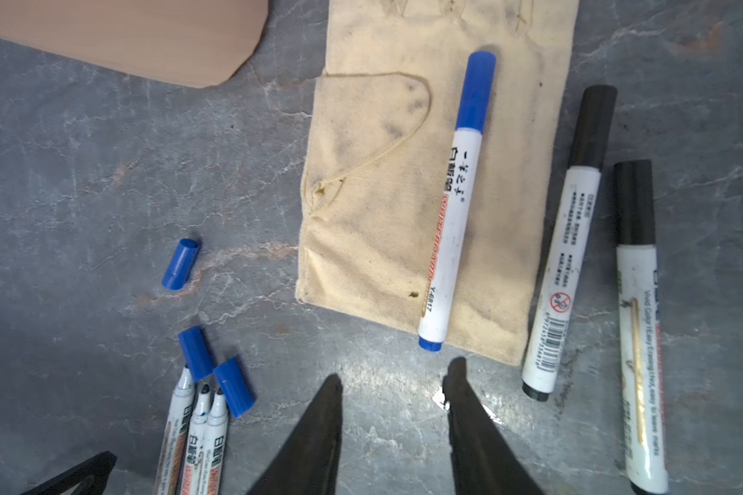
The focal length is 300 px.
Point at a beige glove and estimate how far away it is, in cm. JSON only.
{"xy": [408, 23], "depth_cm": 15.8}
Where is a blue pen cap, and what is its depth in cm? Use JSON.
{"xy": [482, 60], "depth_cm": 13.8}
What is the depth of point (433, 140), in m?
0.158
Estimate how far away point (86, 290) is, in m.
0.261
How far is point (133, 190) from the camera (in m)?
0.239
